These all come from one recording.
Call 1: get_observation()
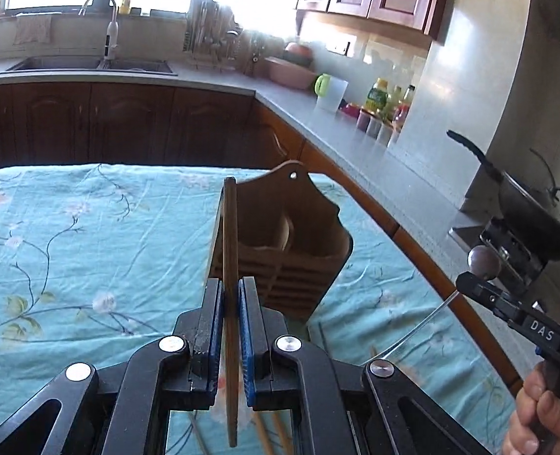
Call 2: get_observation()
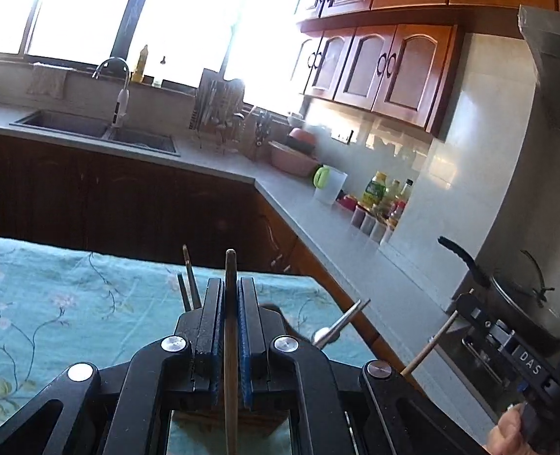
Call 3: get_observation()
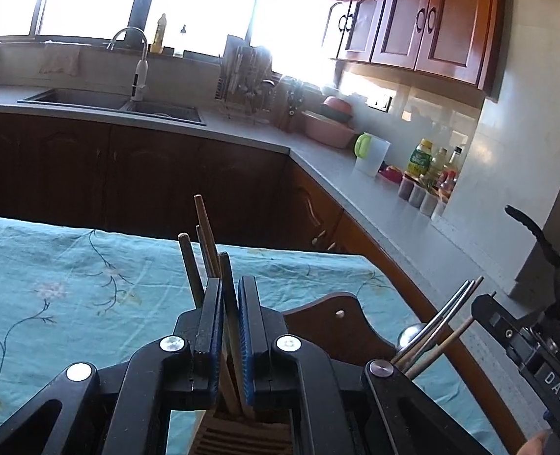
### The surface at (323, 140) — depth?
Roughly 156.9 centimeters.

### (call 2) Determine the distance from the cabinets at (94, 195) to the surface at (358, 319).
Roughly 110.0 centimeters.

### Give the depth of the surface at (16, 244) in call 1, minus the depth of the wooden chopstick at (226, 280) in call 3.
17.4 centimeters.

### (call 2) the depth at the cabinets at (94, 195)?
Roughly 109.3 centimeters.

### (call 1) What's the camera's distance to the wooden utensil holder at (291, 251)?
Roughly 31.3 centimeters.

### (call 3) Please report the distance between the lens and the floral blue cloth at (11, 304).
Roughly 24.8 centimeters.

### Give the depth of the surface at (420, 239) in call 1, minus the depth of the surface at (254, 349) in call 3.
52.8 centimeters.

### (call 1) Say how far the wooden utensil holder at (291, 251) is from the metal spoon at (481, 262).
Roughly 19.0 centimeters.

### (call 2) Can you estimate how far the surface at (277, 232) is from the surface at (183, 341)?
Roughly 105.3 centimeters.

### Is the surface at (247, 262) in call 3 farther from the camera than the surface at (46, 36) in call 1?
No.

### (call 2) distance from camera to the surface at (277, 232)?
Roughly 113.0 centimeters.

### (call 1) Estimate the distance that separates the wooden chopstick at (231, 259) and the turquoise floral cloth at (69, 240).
Roughly 34.9 centimeters.

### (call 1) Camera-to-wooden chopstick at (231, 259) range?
Roughly 13.2 centimeters.

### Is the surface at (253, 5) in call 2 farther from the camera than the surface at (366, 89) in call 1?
Yes.

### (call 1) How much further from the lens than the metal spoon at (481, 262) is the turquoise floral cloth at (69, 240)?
Roughly 13.3 centimeters.

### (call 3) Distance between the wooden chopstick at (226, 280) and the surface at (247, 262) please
Roughly 37.9 centimeters.

